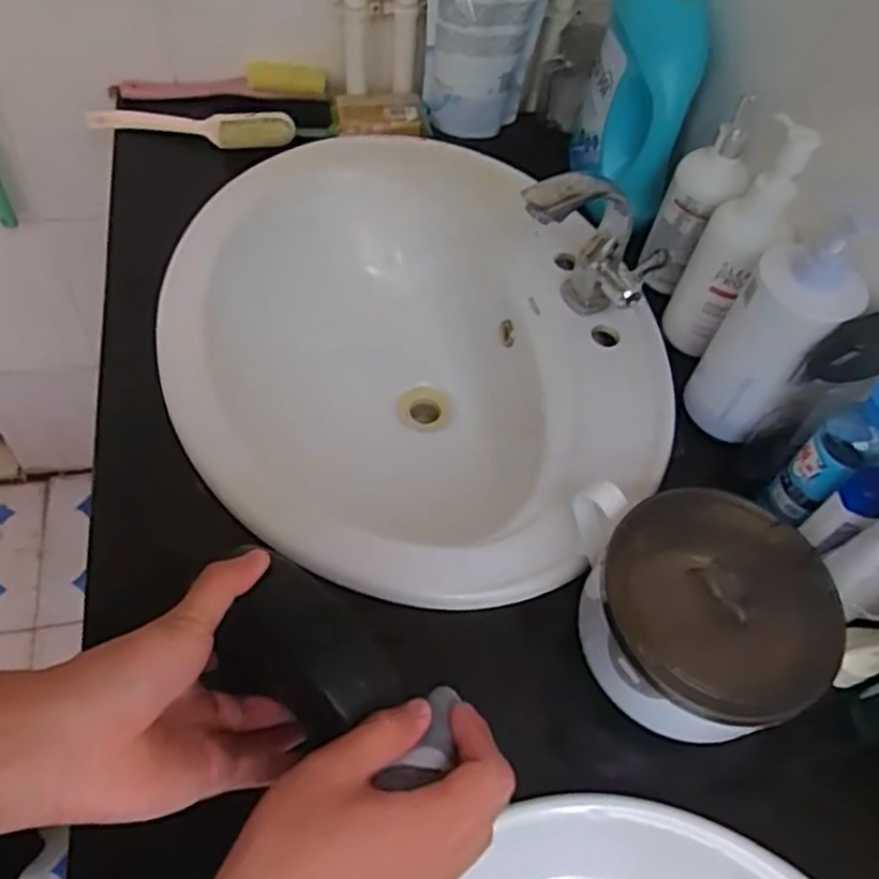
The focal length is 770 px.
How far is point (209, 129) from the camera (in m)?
0.818
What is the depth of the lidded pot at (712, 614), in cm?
51.5
